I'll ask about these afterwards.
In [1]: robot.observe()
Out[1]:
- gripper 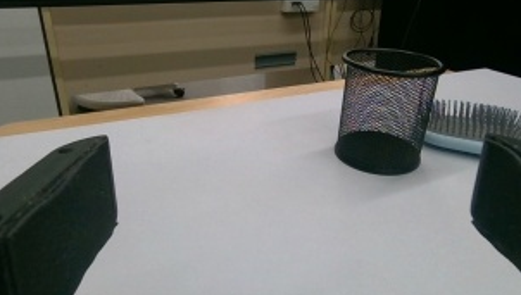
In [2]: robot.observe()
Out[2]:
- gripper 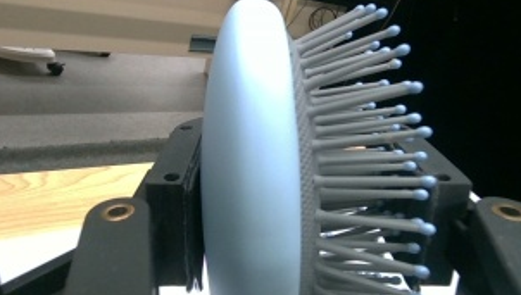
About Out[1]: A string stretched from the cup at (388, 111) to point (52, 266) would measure 297 millimetres.
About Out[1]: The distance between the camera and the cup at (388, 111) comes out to 320 millimetres.
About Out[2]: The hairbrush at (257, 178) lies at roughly 71 millimetres from the camera.
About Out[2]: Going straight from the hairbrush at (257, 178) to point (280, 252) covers 15 millimetres.
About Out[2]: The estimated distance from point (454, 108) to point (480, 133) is 126 millimetres.
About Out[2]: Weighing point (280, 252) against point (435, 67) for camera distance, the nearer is point (280, 252).
